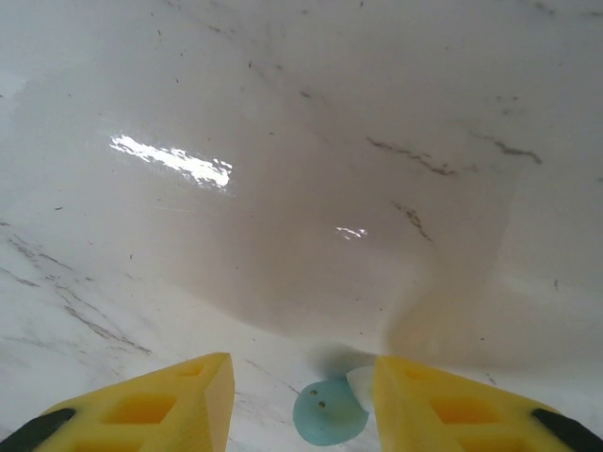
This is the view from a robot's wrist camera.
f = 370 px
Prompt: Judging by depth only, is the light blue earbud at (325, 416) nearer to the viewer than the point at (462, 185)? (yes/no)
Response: no

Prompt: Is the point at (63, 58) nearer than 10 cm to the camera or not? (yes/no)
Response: yes

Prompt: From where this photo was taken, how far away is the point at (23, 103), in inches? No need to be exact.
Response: 3 in

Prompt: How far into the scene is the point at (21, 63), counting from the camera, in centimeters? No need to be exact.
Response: 7 cm

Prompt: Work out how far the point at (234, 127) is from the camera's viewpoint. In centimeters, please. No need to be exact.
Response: 7 cm

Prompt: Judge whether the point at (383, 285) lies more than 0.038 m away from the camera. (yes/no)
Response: yes

